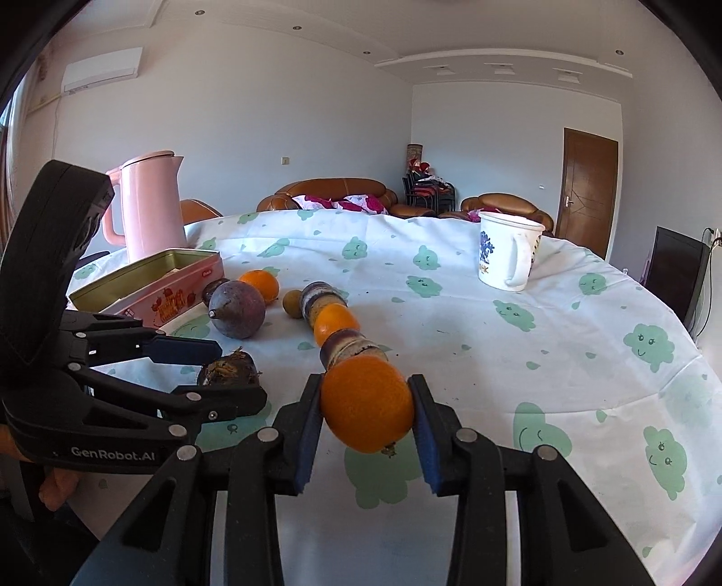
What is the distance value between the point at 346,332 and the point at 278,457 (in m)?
0.12

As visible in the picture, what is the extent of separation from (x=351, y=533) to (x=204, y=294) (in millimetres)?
273

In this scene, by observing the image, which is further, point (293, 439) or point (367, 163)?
point (367, 163)

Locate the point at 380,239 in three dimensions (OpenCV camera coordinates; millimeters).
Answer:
(27, -122, 465)

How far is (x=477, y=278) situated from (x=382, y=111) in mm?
4282

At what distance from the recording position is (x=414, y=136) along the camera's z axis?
403.9 centimetres

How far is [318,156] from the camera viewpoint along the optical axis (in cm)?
297.1

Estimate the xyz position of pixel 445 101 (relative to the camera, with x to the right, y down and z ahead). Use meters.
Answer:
(1.329, -3.422, 3.440)

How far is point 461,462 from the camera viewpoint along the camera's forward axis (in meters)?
0.07

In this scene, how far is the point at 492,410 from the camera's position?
0.16m

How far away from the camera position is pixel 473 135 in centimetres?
343.2

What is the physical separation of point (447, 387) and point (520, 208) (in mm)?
3806

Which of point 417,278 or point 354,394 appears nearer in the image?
point 354,394

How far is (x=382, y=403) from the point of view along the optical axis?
0.305 ft

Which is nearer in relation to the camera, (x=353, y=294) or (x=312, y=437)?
(x=312, y=437)

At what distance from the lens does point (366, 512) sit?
0.10 m

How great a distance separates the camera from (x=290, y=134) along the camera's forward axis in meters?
2.58
